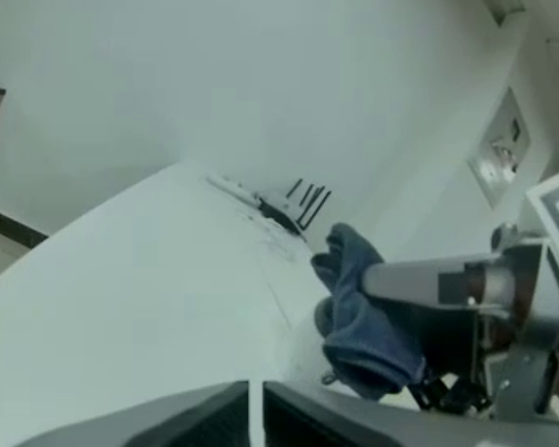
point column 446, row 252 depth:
1.292 meters
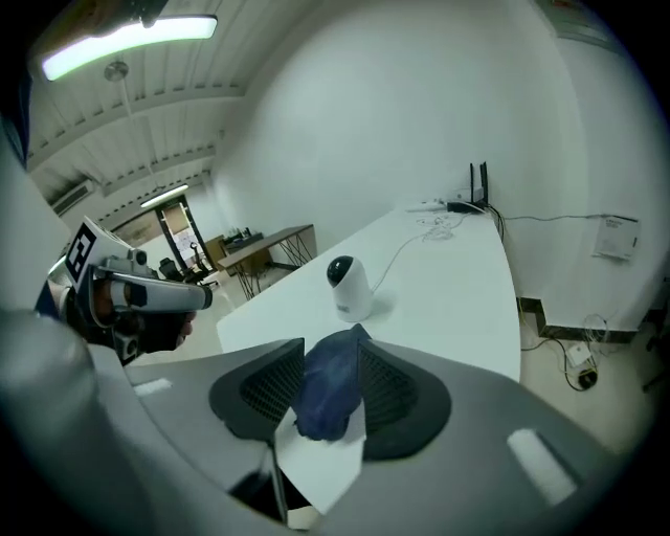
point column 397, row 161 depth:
0.881 meters
